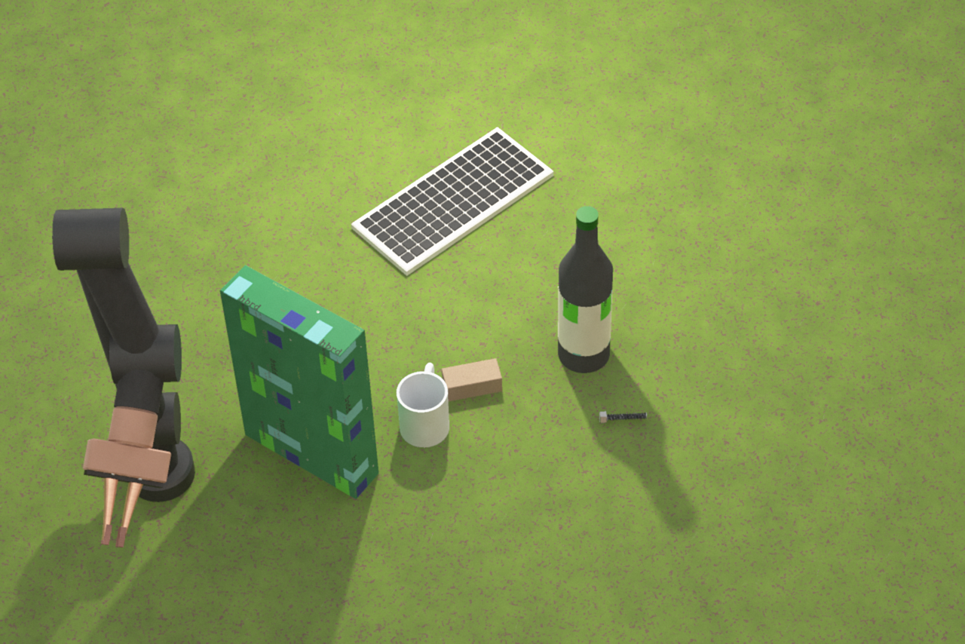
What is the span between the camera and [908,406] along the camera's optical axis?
3.128 meters

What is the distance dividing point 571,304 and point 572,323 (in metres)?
0.041

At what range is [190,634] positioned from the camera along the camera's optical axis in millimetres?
2914

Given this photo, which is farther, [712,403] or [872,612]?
[712,403]

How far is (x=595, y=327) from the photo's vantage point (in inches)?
122.09

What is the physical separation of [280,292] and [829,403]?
82.0cm

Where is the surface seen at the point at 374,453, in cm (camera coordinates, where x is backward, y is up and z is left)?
(-302.8, -18.1, 14.9)

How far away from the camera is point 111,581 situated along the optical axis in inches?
116.92

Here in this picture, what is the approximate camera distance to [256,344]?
2.912 m

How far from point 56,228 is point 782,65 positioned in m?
1.449

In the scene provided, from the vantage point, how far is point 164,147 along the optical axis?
11.421 ft

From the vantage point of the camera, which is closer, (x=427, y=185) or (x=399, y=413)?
(x=399, y=413)

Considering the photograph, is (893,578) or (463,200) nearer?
(893,578)

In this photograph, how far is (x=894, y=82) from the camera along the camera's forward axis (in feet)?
11.611

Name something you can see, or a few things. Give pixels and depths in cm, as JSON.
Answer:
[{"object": "bolt", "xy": [620, 416], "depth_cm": 311.4}, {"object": "bottle", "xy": [585, 299], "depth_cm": 304.8}]

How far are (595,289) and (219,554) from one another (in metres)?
0.632

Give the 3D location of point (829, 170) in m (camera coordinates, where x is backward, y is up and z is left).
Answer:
(-3.421, 0.237, -0.541)

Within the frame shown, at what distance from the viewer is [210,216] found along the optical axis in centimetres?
338.6
